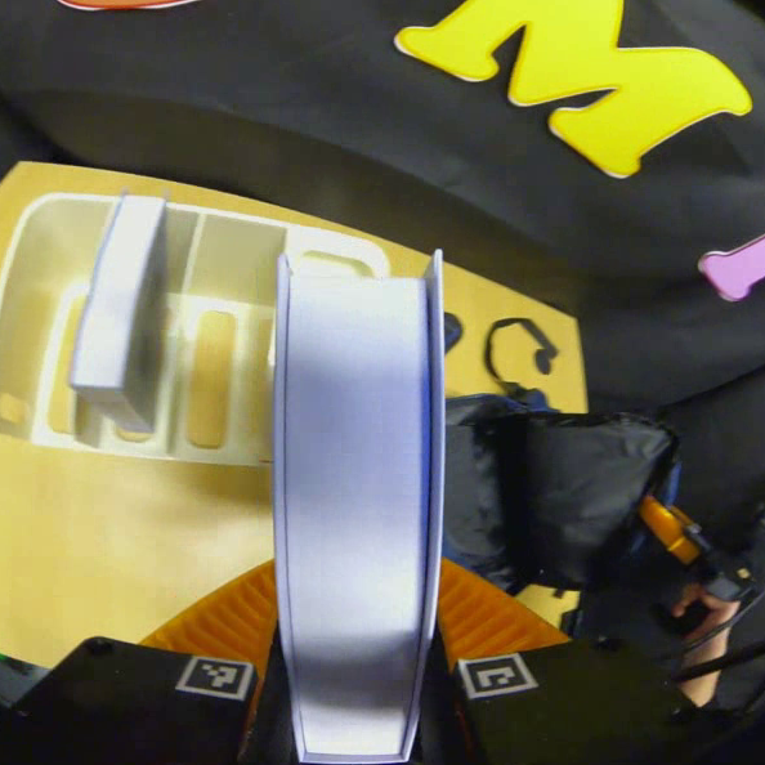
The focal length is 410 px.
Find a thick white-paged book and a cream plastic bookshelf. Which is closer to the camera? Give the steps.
Thick white-paged book: at (356, 497), depth ≈ 9.3 cm
Cream plastic bookshelf: at (53, 292), depth ≈ 34.8 cm
Compare the depths: 9.3 < 34.8
Closer: thick white-paged book
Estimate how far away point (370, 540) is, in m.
0.09
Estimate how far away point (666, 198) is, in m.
0.36
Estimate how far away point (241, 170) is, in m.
0.45
